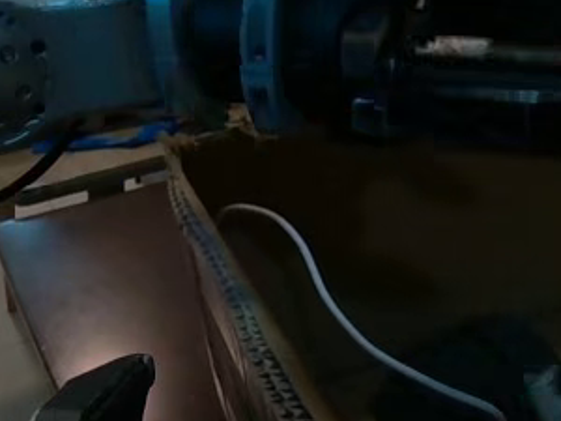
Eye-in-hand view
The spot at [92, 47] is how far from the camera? 23.5 cm
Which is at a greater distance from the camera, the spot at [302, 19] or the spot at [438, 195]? the spot at [438, 195]
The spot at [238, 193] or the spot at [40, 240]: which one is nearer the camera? the spot at [238, 193]
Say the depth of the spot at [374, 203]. 39.0 cm
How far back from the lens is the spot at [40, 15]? 22.8 cm
